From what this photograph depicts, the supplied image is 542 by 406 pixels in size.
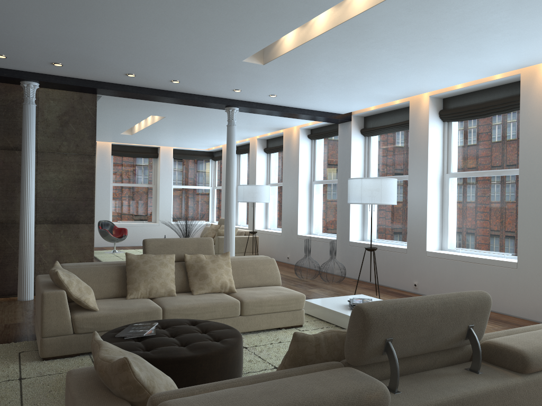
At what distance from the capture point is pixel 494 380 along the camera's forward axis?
2.04 metres

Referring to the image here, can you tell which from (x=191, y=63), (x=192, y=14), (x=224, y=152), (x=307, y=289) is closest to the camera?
(x=192, y=14)

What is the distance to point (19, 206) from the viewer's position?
642 cm

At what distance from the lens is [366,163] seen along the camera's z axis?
8751mm

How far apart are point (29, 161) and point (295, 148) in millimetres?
5606

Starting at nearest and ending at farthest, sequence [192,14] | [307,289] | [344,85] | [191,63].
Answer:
[192,14]
[191,63]
[344,85]
[307,289]

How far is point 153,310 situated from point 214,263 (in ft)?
3.18

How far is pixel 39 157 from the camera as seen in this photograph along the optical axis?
21.5ft

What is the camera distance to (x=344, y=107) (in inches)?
312

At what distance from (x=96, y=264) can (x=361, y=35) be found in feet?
11.4

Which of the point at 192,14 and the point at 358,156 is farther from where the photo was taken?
the point at 358,156

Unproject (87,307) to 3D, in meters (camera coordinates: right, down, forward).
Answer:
(-1.57, 0.90, 4.02)

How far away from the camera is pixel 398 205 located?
8013 millimetres

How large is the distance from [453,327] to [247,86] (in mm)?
5200

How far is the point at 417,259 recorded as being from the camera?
718 cm

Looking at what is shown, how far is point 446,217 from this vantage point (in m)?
7.12

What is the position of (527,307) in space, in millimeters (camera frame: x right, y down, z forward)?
(3084, 1263, 5645)

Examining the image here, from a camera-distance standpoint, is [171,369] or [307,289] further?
[307,289]

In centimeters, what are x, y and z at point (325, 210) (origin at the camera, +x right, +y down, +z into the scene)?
(114, 15, 989)

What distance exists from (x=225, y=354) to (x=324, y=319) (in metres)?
2.32

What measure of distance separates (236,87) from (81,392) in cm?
544

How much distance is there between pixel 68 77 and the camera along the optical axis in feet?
20.7

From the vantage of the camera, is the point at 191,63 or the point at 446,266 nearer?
the point at 191,63
